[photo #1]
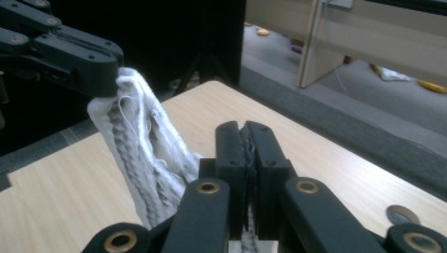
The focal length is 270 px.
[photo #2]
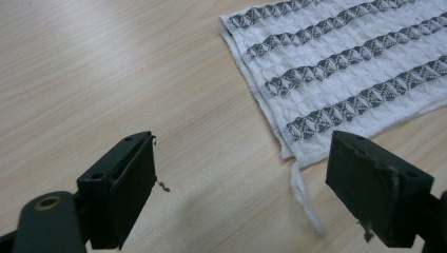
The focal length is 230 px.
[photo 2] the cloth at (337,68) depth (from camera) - 0.16 metres
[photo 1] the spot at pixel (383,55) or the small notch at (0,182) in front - the small notch at (0,182)
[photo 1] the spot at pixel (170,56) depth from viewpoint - 1.52 metres
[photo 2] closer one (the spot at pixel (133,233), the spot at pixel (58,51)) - the spot at pixel (133,233)
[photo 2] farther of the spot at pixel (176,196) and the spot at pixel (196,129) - the spot at pixel (196,129)
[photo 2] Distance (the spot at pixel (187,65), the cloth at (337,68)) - 0.11 metres
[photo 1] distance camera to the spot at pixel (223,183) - 0.07 metres
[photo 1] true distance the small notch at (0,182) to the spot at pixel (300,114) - 1.53 metres
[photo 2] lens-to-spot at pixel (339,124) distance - 0.14 metres
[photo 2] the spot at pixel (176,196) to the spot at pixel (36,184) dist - 0.09 metres
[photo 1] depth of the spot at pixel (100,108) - 0.15 metres
